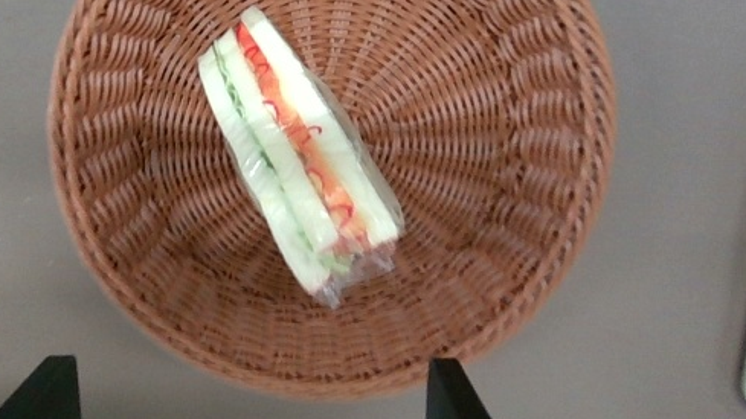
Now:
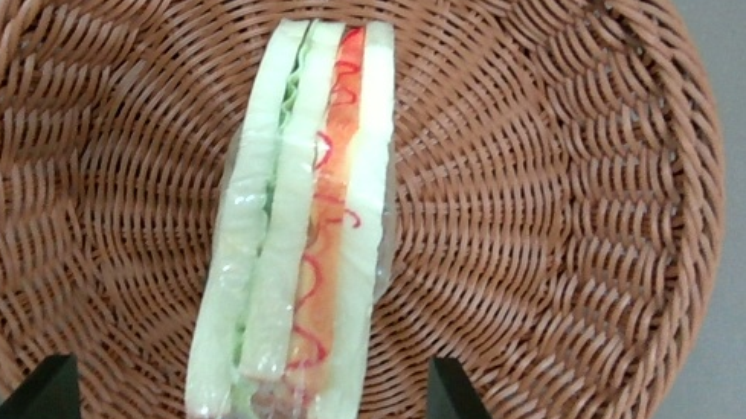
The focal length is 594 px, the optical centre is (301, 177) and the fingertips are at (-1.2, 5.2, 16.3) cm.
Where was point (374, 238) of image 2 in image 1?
[334, 129]
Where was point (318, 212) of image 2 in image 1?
[296, 143]
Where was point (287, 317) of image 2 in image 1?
[321, 208]
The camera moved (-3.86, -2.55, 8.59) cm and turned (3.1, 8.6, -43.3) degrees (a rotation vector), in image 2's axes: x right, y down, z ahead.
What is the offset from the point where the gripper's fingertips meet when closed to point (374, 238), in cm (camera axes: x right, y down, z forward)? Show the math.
Same point in image 1: (334, 129)
Lens distortion: small
Without the rotation = (334, 129) rotated by (-3.1, -8.6, 43.3) degrees = (265, 162)
Shift in x = 265 - 374 = -109 px
Pixels from centre = 265 - 301 = -36 px
Depth = (focal length · move right - pixels from centre · move ahead) / shift = (594 · (-3.86) - (-36) · 8.59) / (-109) = (-2292.84 - (-309.24)) / (-109) = -1983.6 / (-109) = 18.2 cm
Right of the camera = (x - centre x) · depth / focal length = (374 - 301) · 18.2 / 594 = 2.2 cm
Down from the camera = (y - centre y) · depth / focal length = (238 - 177) · 18.2 / 594 = 1.9 cm
Offset = (right, down, depth) - fingertips = (2.2, 1.9, 18.2) - (-1.2, 5.2, 16.3) = (3.4, -3.3, 1.9) cm
Between the fingers? no
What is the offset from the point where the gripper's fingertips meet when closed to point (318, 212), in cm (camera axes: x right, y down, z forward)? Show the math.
Same point in image 1: (296, 143)
Lens distortion: small
Without the rotation = (296, 143) rotated by (-3.1, -8.6, 43.3) degrees = (228, 146)
Shift in x = 228 - 318 = -90 px
Pixels from centre = 228 - 301 = -73 px
Depth = (focal length · move right - pixels from centre · move ahead) / shift = (594 · (-3.86) - (-73) · 8.59) / (-90) = (-2292.84 - (-627.07)) / (-90) = -1665.77 / (-90) = 18.5 cm
Right of the camera = (x - centre x) · depth / focal length = (318 - 301) · 18.5 / 594 = 0.5 cm
Down from the camera = (y - centre y) · depth / focal length = (212 - 177) · 18.5 / 594 = 1.1 cm
Offset = (right, down, depth) - fingertips = (0.5, 1.1, 18.5) - (-1.2, 5.2, 16.3) = (1.7, -4.1, 2.2) cm
Between the fingers? no
